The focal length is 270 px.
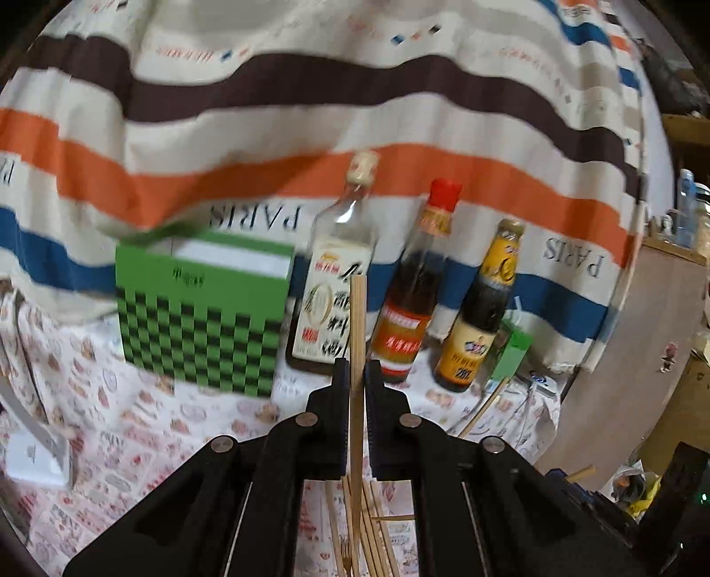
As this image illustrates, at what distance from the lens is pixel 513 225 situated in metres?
0.291

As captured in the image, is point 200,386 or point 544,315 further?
point 544,315

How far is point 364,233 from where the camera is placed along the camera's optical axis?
0.888 feet

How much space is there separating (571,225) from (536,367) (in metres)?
0.297

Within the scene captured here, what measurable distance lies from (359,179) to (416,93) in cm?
13.3

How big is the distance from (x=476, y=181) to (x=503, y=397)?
0.324m

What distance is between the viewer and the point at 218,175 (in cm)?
24.7

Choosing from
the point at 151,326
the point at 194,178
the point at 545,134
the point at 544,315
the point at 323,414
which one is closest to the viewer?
the point at 323,414

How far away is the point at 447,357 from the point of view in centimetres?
35.5

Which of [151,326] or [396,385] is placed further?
[396,385]

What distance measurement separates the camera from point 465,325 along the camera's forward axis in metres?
0.334

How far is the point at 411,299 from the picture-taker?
310 mm

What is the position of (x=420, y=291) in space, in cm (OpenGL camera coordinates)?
(7.8, 0.5, -30.9)

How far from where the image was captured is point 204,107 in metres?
0.193

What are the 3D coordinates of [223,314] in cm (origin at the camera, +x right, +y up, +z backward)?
(-11.2, -1.6, -21.6)

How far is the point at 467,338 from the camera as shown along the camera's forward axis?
33.1cm

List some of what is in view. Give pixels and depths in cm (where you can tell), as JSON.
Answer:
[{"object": "bamboo chopstick", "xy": [358, 310]}, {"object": "striped cloth", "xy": [266, 133], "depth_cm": 23.6}, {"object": "green checked box", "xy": [199, 324], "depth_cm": 21.5}]

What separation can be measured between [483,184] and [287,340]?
30.9 centimetres
